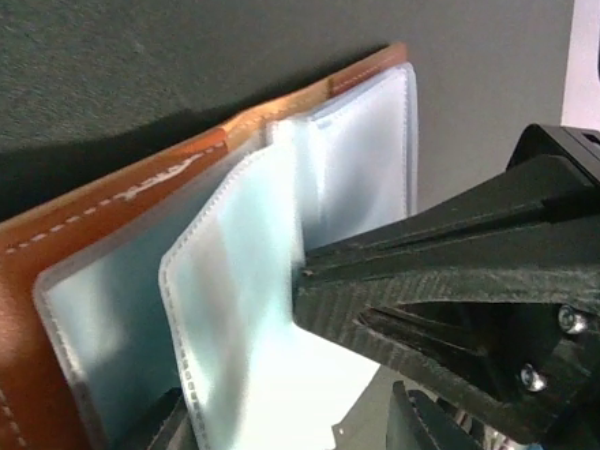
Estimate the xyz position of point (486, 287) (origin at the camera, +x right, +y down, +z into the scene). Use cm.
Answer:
(4.1, 1.4, 11.8)

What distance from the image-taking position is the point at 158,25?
9.4 centimetres

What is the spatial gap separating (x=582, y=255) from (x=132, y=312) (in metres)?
0.093

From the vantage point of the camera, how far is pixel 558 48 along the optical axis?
1.655ft

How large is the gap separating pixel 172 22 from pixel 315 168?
0.162ft

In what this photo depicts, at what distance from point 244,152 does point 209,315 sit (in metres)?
0.037

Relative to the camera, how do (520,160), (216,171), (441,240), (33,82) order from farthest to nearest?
(520,160), (441,240), (216,171), (33,82)

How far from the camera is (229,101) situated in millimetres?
113

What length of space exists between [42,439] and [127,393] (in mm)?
15

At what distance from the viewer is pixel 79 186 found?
0.280ft

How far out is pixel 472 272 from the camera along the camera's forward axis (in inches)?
4.64

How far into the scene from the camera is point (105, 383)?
0.279 ft

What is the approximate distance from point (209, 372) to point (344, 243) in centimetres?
5.2

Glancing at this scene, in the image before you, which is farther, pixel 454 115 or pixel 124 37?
pixel 454 115

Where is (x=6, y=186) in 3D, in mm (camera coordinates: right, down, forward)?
(-42, -6, 75)

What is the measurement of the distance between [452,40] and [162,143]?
0.575 ft

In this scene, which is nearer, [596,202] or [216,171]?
[216,171]

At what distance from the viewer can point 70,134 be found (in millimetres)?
83

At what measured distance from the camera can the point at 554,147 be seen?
15.3 centimetres

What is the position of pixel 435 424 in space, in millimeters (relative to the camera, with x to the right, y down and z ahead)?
(19, 28, 75)

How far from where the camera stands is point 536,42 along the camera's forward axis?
1.328ft

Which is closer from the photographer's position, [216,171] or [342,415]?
[216,171]

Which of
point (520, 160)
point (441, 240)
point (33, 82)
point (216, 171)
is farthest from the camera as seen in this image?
point (520, 160)
